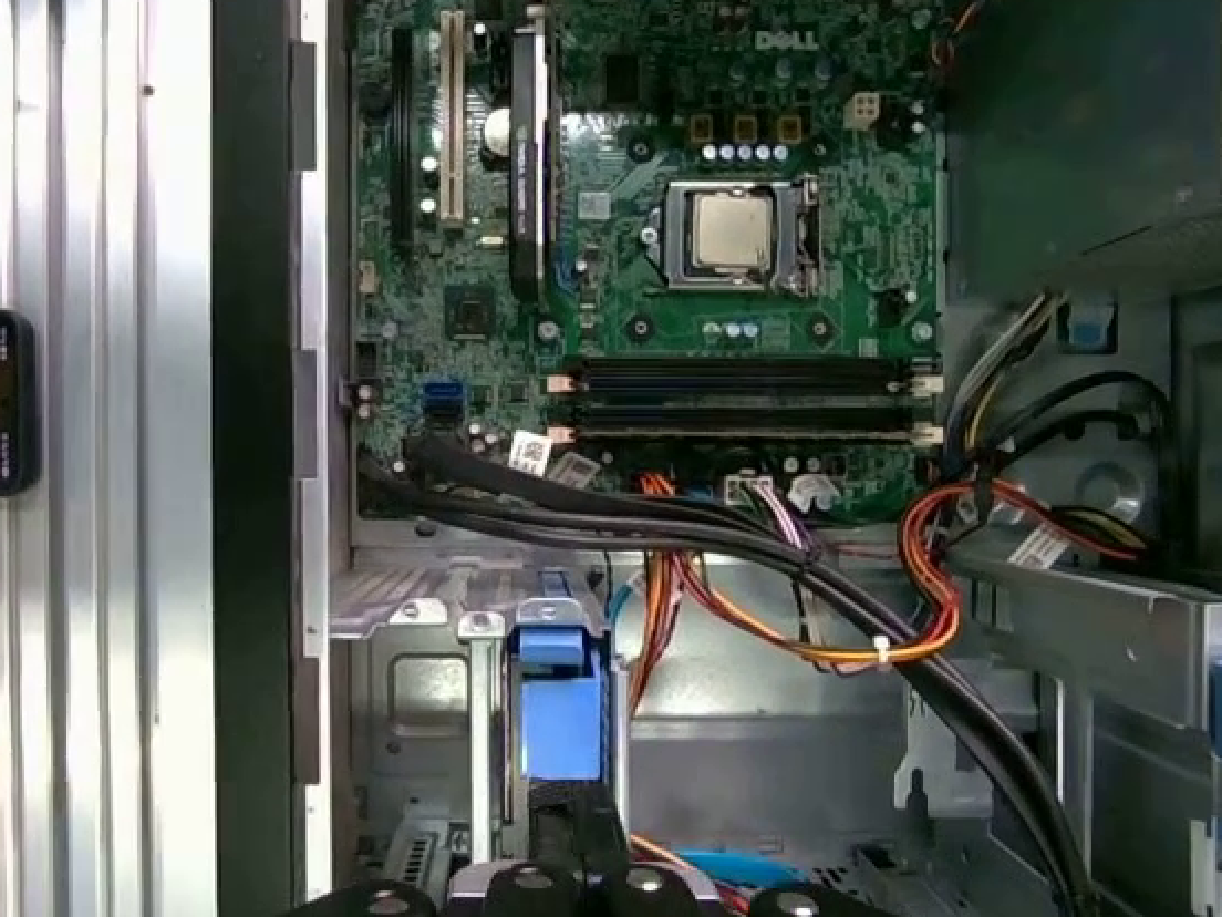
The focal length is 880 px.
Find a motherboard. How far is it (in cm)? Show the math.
Position in the image: (649, 229)
Edge pixels: (355, 227), (939, 227)
Span in pixels = 939 - 355 = 584 px
Actual span ≈ 24.5 cm
Distance from the camera = focal length · actual span / span in pixels = 880 · 24.5 / 584 = 36.9 cm
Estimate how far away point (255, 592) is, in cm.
21.0
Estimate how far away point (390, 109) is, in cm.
36.1
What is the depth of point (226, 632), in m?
0.210
